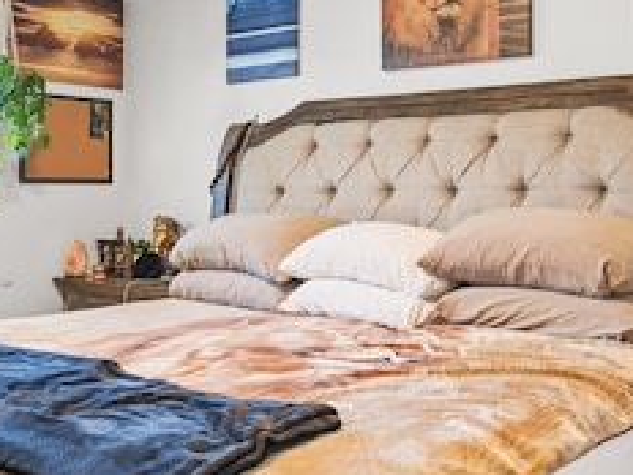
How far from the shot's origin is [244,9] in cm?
391

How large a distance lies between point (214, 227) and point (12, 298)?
3.70ft

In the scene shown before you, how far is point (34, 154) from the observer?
3.85 meters

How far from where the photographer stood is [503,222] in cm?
278

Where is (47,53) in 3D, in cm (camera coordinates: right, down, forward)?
(-125, -85, 391)

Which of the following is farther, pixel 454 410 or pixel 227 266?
pixel 227 266

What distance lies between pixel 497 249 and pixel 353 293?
0.45 meters

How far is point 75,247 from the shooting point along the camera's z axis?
13.1 feet

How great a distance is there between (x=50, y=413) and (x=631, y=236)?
5.92ft

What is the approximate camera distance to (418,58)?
3464 millimetres

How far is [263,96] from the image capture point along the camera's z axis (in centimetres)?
389

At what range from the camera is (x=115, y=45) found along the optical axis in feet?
14.0

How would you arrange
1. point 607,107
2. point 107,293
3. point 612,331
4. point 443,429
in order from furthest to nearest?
point 107,293 > point 607,107 > point 612,331 > point 443,429

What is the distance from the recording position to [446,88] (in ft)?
11.2

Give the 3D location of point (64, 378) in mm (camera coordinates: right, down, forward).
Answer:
(-488, 270, 1650)

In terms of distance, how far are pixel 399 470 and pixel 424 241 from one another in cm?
167

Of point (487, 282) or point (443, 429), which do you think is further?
point (487, 282)

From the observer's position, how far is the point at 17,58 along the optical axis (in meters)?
3.76

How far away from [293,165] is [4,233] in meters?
1.33

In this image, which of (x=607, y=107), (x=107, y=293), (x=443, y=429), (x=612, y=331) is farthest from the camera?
(x=107, y=293)

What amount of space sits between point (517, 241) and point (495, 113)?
0.73 metres

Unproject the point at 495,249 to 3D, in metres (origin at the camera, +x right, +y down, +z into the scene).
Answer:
(0.52, 0.03, 2.70)

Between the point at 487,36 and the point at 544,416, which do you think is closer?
the point at 544,416
